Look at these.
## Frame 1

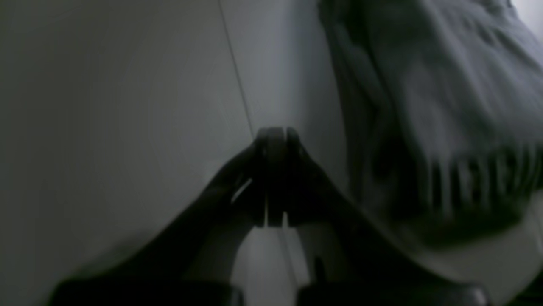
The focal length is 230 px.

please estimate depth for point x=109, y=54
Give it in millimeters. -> 162 millimetres
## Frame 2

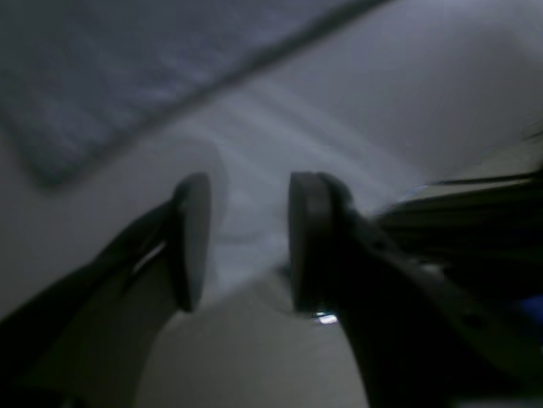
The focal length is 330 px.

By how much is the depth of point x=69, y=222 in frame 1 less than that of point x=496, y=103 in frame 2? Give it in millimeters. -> 30 millimetres
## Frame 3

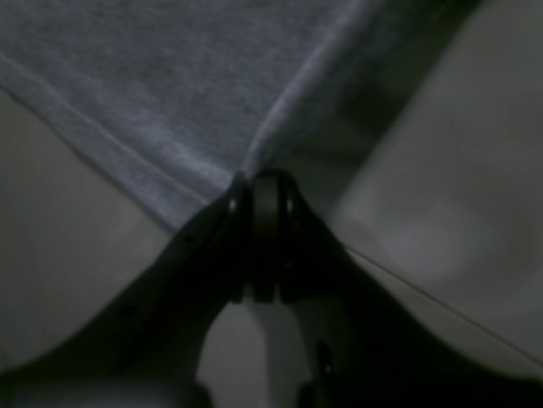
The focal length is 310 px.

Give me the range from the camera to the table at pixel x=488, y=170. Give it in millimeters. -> 71 millimetres
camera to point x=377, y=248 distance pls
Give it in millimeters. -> 88 millimetres
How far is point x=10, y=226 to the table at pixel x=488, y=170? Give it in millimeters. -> 261 millimetres
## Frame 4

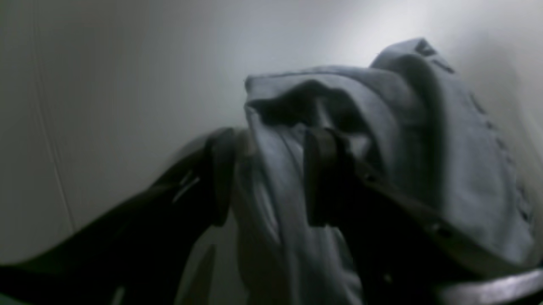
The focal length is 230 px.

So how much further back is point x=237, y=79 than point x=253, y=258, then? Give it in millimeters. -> 39 millimetres
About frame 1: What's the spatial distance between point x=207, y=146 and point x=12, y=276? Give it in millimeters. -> 131 millimetres
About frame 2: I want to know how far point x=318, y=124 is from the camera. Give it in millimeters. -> 169 millimetres
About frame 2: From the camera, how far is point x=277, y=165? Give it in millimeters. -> 169 millimetres
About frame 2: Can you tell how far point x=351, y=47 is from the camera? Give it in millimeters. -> 171 millimetres
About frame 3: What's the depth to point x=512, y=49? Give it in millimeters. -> 63 millimetres
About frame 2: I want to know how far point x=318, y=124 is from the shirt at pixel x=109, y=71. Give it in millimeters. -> 116 millimetres
